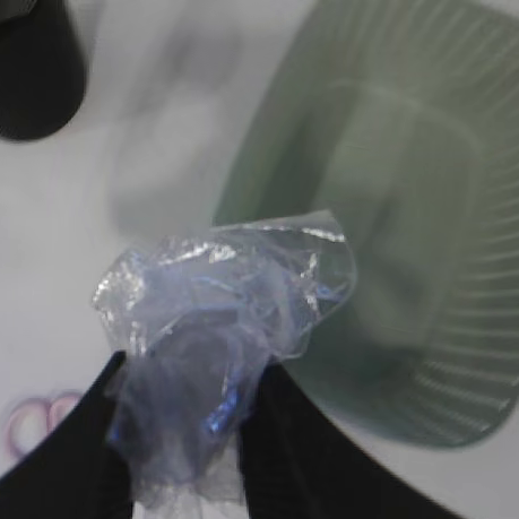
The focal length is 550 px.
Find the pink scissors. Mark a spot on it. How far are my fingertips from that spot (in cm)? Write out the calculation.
Where the fingertips would meet: at (188, 366), depth ≈ 12.1 cm
Pink scissors: at (39, 422), depth ≈ 31.5 cm
Ahead = object depth − fingertip depth = 31.5 − 12.1 = 19.4 cm
Right of the fingertips ≈ -8.6 cm
Down from the fingertips ≈ 7.2 cm
Straight-line distance = √(ahead² + right² + down²) = √(19.4² + (-8.6)² + 7.2²) = 22.4 cm
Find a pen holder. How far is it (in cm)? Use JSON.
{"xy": [16, 68], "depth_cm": 28.9}
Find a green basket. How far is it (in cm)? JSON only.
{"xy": [417, 260], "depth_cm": 32.6}
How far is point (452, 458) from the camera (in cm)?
31.0
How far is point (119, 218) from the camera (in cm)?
33.6
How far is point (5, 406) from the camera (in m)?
0.32
